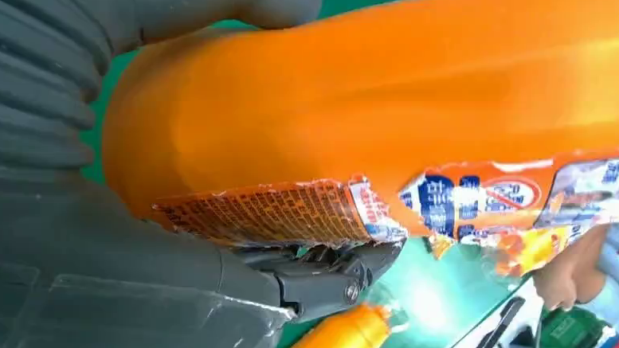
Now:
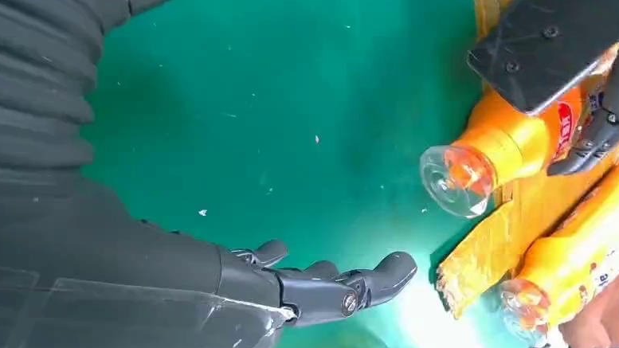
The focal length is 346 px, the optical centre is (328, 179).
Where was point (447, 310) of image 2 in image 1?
[429, 252]
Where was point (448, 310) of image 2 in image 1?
[430, 252]
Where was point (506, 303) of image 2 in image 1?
[484, 250]
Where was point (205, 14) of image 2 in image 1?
out of view
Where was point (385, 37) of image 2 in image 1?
out of view
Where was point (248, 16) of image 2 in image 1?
out of view
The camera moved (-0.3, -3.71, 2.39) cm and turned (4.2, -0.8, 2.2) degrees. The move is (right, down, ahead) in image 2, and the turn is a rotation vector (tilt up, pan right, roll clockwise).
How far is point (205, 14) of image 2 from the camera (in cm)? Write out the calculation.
Same point in image 1: out of view, so can't triangulate
Depth ≈ 16.5 cm
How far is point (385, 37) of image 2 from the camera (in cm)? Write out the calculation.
Same point in image 1: out of view, so can't triangulate
Depth ≈ 22.2 cm
